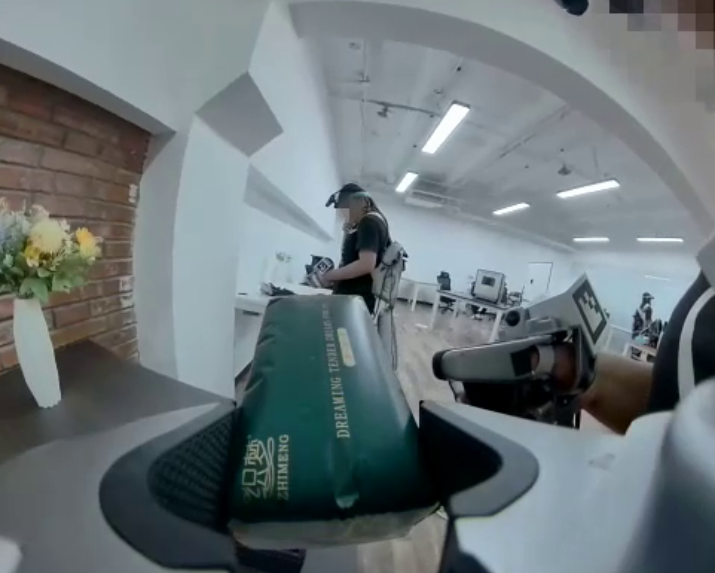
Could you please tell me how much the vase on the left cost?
Sorry, the photo can't show its price.
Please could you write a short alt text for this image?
A gripper holds a packet in a bright indoor workspace, with a person standing in the background.
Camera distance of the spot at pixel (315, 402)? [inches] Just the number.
3.8
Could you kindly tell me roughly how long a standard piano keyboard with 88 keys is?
A standard 88-key piano keyboard is about 1.2 metres (4 feet) long.
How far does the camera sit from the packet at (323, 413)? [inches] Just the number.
3.6
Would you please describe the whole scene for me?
A gripper is holding a green packet in a bright, white room with long ceiling lights. A person in dark clothing and a cap stands further back, with tables and chairs beyond. On the left, a white vase of flowers sits on a dark surface beside a brick wall.
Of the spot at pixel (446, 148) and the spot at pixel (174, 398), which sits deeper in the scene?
spot at pixel (446, 148)
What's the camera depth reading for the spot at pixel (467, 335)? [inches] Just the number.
153.3
